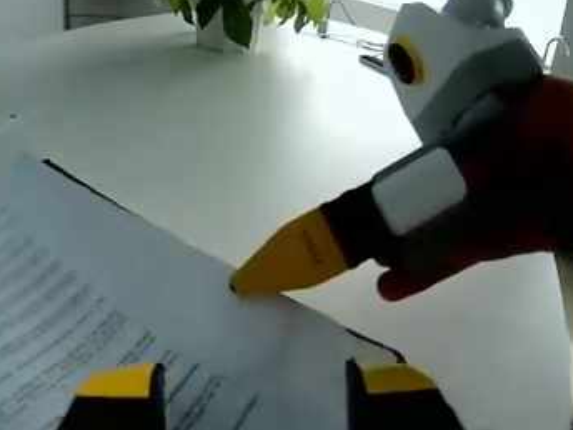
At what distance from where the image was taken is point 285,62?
62.7cm

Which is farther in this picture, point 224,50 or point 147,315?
point 224,50

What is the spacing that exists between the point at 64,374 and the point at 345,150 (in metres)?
0.31

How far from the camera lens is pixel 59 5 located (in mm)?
1996

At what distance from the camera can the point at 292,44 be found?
31.68 inches

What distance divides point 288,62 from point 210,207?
1.583 feet

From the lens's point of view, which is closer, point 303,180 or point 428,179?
point 428,179

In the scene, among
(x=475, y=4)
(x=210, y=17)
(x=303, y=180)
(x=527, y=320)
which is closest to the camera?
(x=475, y=4)

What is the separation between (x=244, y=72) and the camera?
531 millimetres

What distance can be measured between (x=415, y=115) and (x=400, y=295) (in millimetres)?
91

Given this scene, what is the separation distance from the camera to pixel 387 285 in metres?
0.16

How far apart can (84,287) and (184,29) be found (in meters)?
0.90

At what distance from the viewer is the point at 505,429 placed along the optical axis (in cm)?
13.7

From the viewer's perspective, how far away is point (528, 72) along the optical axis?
12.1cm

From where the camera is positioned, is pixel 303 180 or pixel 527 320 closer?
pixel 527 320

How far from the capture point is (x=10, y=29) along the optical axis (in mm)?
1697

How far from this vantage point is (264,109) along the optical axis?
16.18 inches

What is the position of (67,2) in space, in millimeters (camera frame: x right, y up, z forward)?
(-2040, 2027, 2403)

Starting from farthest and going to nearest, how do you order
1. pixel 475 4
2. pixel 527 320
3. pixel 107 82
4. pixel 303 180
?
pixel 107 82, pixel 303 180, pixel 527 320, pixel 475 4

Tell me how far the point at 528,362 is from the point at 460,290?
7.3 centimetres

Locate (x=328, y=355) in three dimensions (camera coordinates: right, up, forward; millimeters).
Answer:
(21, -66, 155)

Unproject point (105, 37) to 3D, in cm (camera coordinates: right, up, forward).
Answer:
(-44.2, 44.2, 70.8)

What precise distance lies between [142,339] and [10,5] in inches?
111.76
